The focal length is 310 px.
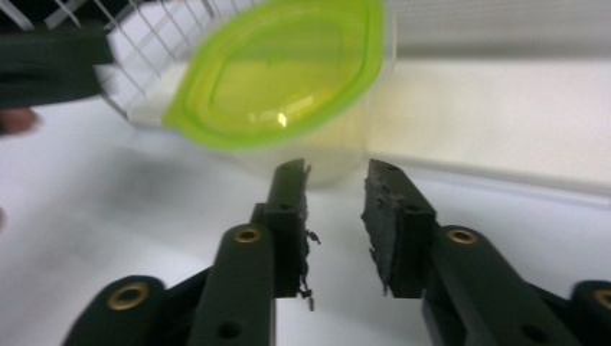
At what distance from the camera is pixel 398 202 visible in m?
0.081

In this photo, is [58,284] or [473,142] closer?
[473,142]

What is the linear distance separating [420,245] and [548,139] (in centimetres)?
11.5

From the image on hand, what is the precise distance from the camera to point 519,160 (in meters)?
0.145

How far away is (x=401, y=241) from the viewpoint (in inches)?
3.12

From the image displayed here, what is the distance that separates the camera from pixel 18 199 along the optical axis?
0.927 feet

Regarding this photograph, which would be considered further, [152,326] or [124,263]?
[124,263]

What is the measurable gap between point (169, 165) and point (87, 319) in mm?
204

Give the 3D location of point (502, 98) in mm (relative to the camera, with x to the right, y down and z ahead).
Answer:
(106, -40, 167)

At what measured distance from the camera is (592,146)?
0.139m

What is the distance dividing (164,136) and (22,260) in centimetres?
13.8

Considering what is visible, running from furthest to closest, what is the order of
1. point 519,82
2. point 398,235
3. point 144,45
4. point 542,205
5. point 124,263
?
point 144,45 > point 124,263 > point 519,82 > point 542,205 > point 398,235

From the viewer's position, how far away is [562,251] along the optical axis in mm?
131

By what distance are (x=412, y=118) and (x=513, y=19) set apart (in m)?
0.099

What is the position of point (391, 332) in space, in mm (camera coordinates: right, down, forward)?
(37, 69, 134)

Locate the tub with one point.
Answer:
(288,80)

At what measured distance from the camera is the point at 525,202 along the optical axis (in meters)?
0.147

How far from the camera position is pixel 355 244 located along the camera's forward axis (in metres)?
0.162
